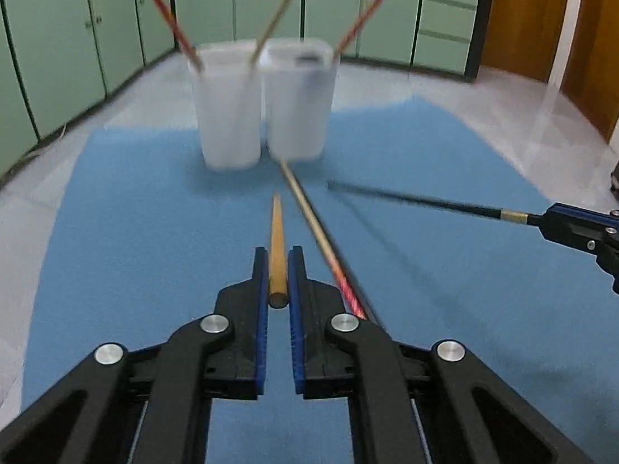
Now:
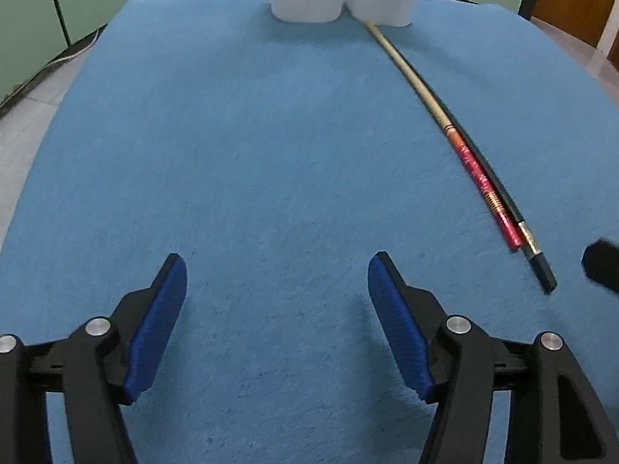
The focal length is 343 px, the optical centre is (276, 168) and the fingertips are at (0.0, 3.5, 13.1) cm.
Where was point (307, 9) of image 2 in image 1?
[231, 157]
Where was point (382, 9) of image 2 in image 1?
[295, 146]
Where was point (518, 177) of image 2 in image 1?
[397, 302]
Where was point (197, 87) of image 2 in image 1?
[144, 241]
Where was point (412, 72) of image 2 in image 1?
[313, 217]
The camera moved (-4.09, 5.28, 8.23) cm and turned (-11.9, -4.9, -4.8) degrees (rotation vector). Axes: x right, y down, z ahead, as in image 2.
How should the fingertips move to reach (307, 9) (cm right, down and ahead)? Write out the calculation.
Match in image 1: (231, 157)
Lens distortion: too large to triangulate
Depth by eye ≈ 28.5 cm
Right of the camera ≈ 2.8 cm
Down from the camera ≈ -14.3 cm
Offset = (right, down, depth) - fingertips = (2.8, -14.3, 28.5) - (0.0, 3.5, 13.1) = (2.8, -17.8, 15.4) cm
Between the fingers? no
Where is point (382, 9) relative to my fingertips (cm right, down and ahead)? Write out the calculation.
Match in image 1: (295, 146)
Lens distortion: too large to triangulate
Depth by eye ≈ 28.8 cm
Right of the camera ≈ 10.0 cm
Down from the camera ≈ -15.0 cm
Offset = (right, down, depth) - fingertips = (10.0, -15.0, 28.8) - (0.0, 3.5, 13.1) = (10.0, -18.5, 15.7) cm
Between the fingers? no
